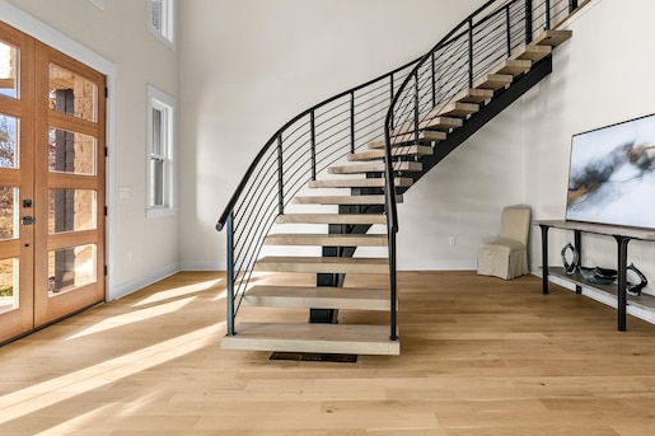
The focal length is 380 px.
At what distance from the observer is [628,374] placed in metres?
2.37

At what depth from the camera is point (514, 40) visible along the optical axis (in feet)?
18.0

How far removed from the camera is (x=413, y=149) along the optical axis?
14.2 feet

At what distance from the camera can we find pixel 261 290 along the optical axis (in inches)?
123

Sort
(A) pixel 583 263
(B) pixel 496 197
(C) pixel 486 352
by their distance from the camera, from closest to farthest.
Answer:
(C) pixel 486 352 → (A) pixel 583 263 → (B) pixel 496 197

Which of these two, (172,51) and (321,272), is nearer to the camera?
(321,272)

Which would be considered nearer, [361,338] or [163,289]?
[361,338]

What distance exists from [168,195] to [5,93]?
282cm

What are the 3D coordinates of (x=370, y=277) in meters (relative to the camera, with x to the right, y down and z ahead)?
(0.62, 0.82, 5.24)

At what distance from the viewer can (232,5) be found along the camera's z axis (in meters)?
5.86

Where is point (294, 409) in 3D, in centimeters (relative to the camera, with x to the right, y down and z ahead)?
(-17, 105, 215)

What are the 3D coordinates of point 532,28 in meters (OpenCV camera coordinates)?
(3.15, -2.91, 5.43)

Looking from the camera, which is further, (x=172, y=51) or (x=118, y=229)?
(x=172, y=51)

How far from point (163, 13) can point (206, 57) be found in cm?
82

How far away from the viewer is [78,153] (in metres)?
3.98

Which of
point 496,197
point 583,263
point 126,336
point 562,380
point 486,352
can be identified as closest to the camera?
point 562,380

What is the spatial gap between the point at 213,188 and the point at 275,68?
2.12 metres

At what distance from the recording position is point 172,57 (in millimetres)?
5767

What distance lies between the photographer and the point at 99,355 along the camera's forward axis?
2.99 meters

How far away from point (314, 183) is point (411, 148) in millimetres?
1229

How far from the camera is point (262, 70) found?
5.89 metres

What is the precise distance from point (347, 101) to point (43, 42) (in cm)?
354

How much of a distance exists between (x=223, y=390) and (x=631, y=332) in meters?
3.30
